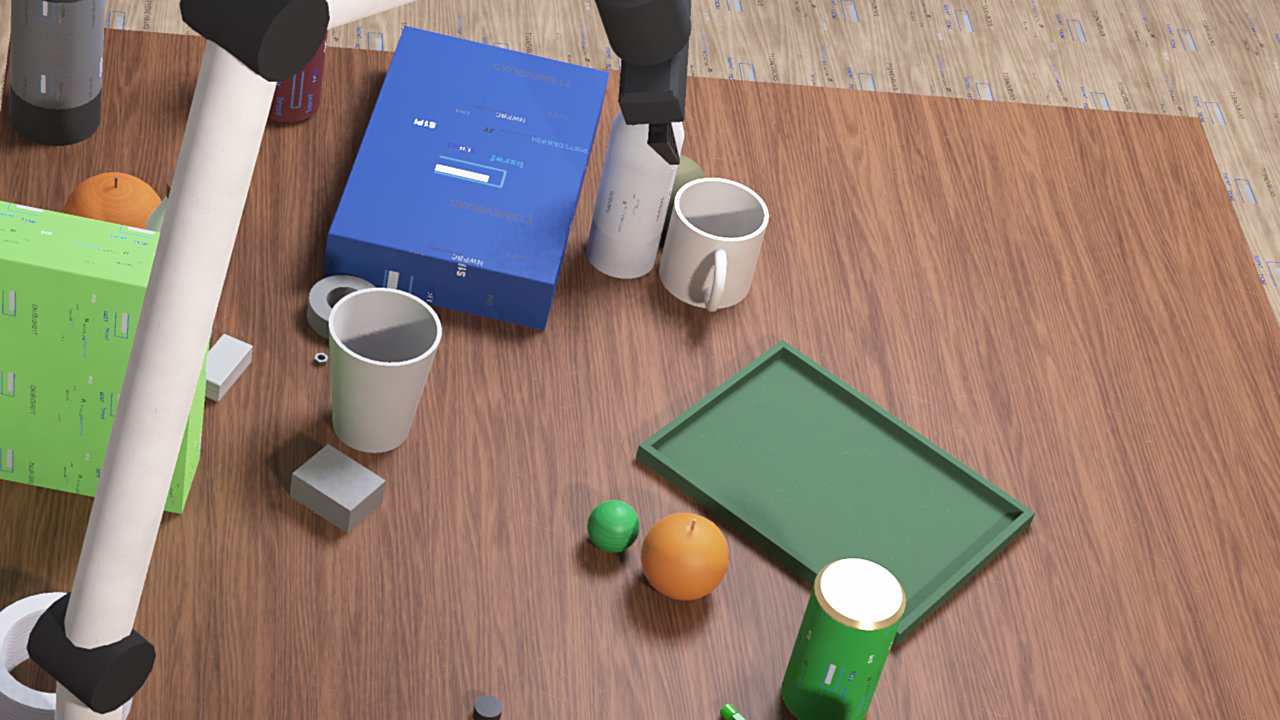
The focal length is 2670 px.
Input: 4 m — is the tray near x=834, y=481 closer than that to the camera? Format: JSON
Output: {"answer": true}
Input: What's the camera's distance to the cup near x=379, y=365, in m? Format: JSON
Output: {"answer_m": 1.99}
Input: Where along the depth axis is the mug near x=713, y=243, counting from the camera, in m? Format: JSON
Output: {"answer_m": 2.21}
Input: Guess how far the block near x=337, y=488 is from the lens. Answer in m. Format: JSON
Output: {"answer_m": 2.00}
Input: What's the depth to the spot at x=444, y=94, in m? Format: JSON
Output: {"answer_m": 2.32}
